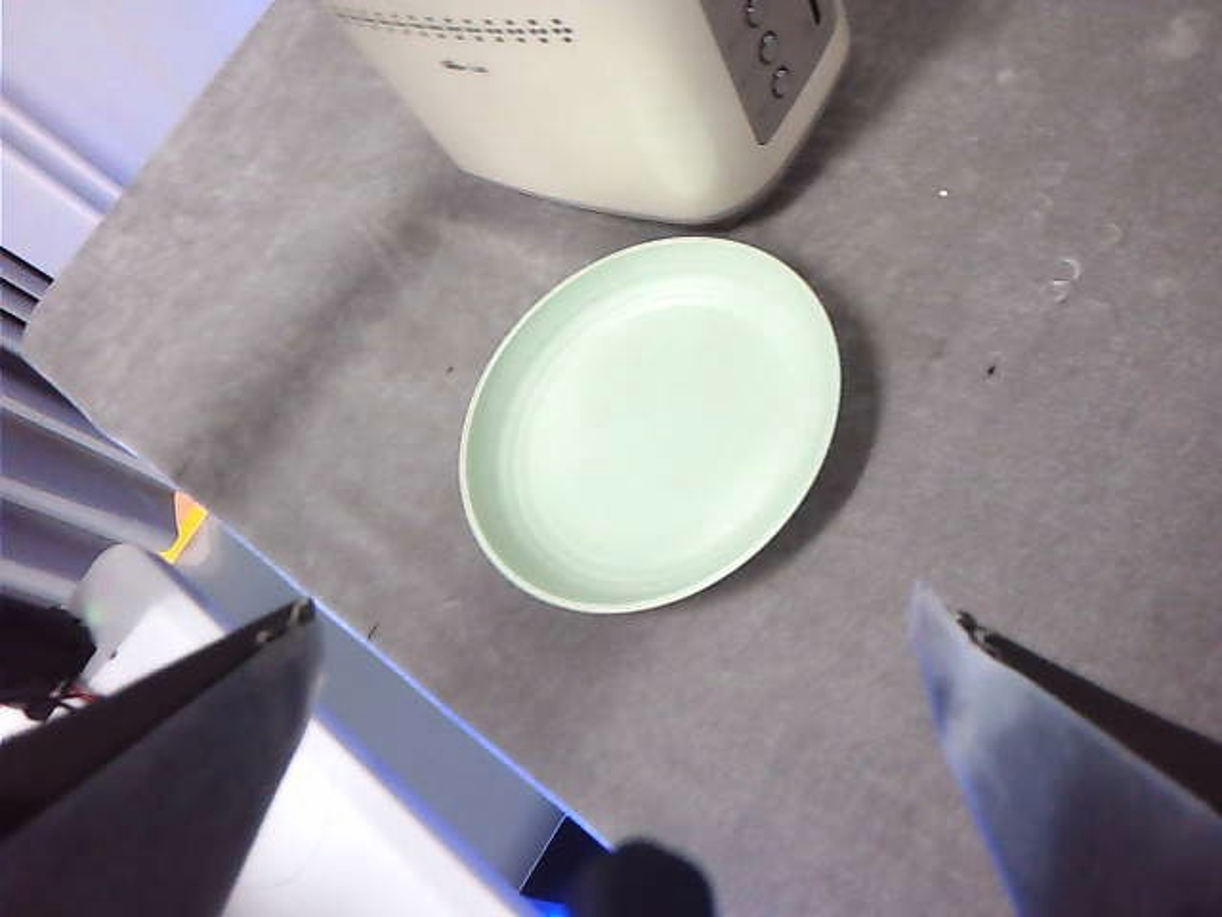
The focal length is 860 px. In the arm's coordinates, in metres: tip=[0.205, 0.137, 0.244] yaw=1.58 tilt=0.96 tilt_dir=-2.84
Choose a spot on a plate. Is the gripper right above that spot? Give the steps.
Plate: pixel (652, 415)
Where the gripper would land: (861, 827)
Offset right in the image ≈ -0.077 m
Offset up in the image ≈ 0.195 m
Image right, in the arm's axes = (cos(yaw), sin(yaw)) = (cos(1.58), sin(1.58)) = (-0.009, 1.000)
Image up, in the arm's axes = (-sin(yaw), cos(yaw)) = (-1.000, -0.009)
Move = offset right × image right + offset up × image up = -0.077 × (-0.009, 1.000) + 0.195 × (-1.000, -0.009) = (-0.194, -0.079) m
Target = tip + move = (0.205, 0.137) + (-0.194, -0.079) = (0.011, 0.058) m
Distance to move = √((-0.194)² + (-0.079)²) = 0.209 m
Lined up (within 0.02 m)? 0.209 ≥ 0.02, so no
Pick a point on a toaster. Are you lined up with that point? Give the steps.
Toaster: pixel (655, 109)
Where the gripper would land: (861, 827)
Offset right in the image ≈ -0.036 m
Offset up in the image ≈ 0.284 m
Image right, in the arm's axes = (cos(yaw), sin(yaw)) = (cos(1.58), sin(1.58)) = (-0.009, 1.000)
Image up, in the arm's axes = (-sin(yaw), cos(yaw)) = (-1.000, -0.009)
Move = offset right × image right + offset up × image up = -0.036 × (-0.009, 1.000) + 0.284 × (-1.000, -0.009) = (-0.284, -0.039) m
Target = tip + move = (0.205, 0.137) + (-0.284, -0.039) = (-0.079, 0.098) m
Distance to move = √((-0.284)² + (-0.039)²) = 0.287 m
Lined up (within 0.02 m)? 0.287 ≥ 0.02, so no
